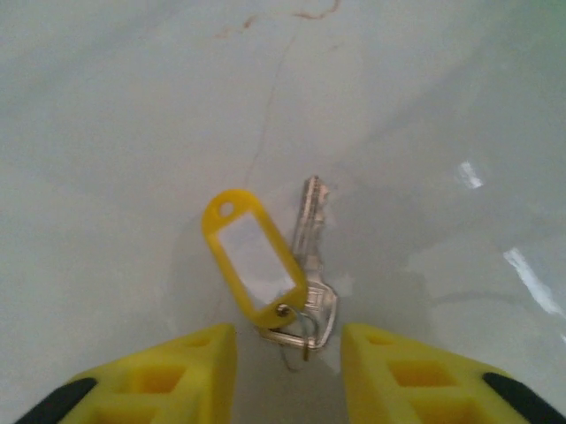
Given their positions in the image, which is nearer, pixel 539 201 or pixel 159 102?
pixel 539 201

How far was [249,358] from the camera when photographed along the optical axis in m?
0.10

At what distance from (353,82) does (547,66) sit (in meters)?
0.06

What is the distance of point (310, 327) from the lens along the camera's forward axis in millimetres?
103

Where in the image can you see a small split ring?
[297, 332]

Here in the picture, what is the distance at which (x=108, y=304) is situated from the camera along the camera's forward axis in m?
0.12

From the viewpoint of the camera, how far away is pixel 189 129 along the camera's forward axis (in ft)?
0.44

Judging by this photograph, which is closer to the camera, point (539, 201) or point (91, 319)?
point (539, 201)

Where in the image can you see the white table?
[133, 105]

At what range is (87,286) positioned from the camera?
0.412ft

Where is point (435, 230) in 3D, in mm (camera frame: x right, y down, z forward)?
(45, 6, 102)

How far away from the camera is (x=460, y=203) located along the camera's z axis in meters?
0.10

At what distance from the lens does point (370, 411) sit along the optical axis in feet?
0.20

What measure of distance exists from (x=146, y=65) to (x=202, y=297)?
10.2cm

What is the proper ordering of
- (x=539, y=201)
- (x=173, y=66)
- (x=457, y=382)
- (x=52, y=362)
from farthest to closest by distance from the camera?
1. (x=173, y=66)
2. (x=52, y=362)
3. (x=539, y=201)
4. (x=457, y=382)

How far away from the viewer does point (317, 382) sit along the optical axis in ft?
0.33

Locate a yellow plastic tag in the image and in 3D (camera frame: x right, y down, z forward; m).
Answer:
(253, 256), at (-0.009, 0.014, 0.110)

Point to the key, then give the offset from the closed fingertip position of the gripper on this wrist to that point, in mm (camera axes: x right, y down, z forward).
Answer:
[309, 225], offset (7, -30, 18)

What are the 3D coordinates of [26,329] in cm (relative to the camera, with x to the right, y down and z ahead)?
(-9.5, 4.4, 12.7)

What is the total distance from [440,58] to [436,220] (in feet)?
0.19
